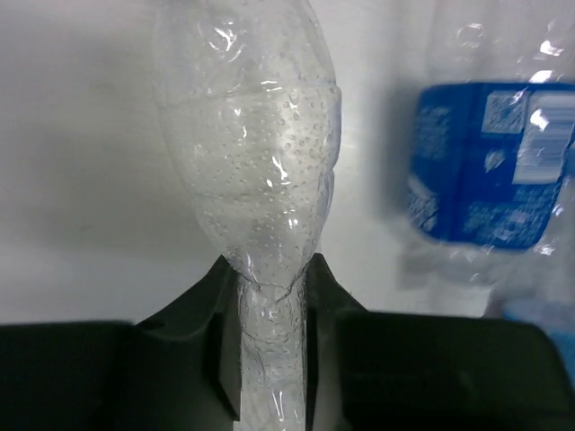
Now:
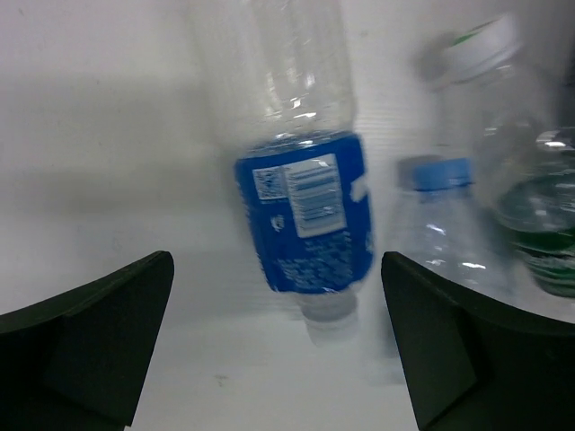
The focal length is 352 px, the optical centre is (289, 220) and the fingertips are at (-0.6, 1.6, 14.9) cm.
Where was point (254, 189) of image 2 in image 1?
[480, 117]
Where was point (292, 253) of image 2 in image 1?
[492, 201]
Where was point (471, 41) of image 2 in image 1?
out of view
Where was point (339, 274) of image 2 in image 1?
[531, 234]
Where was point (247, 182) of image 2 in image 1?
[466, 109]
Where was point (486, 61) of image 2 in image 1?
out of view
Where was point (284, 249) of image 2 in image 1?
[483, 194]
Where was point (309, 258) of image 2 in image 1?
[510, 208]
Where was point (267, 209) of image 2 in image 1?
[485, 145]
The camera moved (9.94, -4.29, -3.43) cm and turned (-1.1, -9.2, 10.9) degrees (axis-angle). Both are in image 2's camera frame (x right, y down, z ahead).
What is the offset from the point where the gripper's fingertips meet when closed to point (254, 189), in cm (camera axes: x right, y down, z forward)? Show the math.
Same point in image 1: (480, 117)
Lens distortion: small
With the camera's turn undone = (480, 117) rotated by (1.1, 9.2, -10.9) degrees = (535, 54)
Shift in x = 535 − 254 = 281 px
Pixels from centre = 535 − 289 = 246 px
Depth = (focal length × move right − pixels from centre × move ahead) / shift = (352 × 9.94 − 246 × (-3.43)) / 281 = (3498.88 − (-843.78)) / 281 = 4342.66 / 281 = 15.5 cm
Right of the camera = (x − centre x) × depth / focal length = (254 − 289) × 15.5 / 352 = -1.5 cm
Down from the camera = (y − centre y) × depth / focal length = (189 − 220) × 15.5 / 352 = -1.4 cm
From the fingertips = (right, down, depth) − fingertips = (-1.5, -1.4, 15.5) − (-0.6, 1.6, 14.9) = (-0.9, -3.0, 0.6) cm
Would the fingertips close on that exact spot? no
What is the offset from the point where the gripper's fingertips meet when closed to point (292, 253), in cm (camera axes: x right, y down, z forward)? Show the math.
Same point in image 1: (492, 201)
Lens distortion: small
With the camera's turn undone = (492, 201) rotated by (1.1, 9.2, -10.9) degrees = (567, 143)
Shift in x = 567 − 292 = 275 px
Pixels from centre = 567 − 289 = 278 px
Depth = (focal length × move right − pixels from centre × move ahead) / shift = (352 × 9.94 − 278 × (-3.43)) / 275 = (3498.88 − (-953.54)) / 275 = 4452.42 / 275 = 16.2 cm
Right of the camera = (x − centre x) × depth / focal length = (292 − 289) × 16.2 / 352 = 0.1 cm
Down from the camera = (y − centre y) × depth / focal length = (253 − 220) × 16.2 / 352 = 1.5 cm
From the fingertips = (right, down, depth) − fingertips = (0.1, 1.5, 16.2) − (-0.6, 1.6, 14.9) = (0.7, -0.1, 1.3) cm
Would the fingertips close on that exact spot? maybe
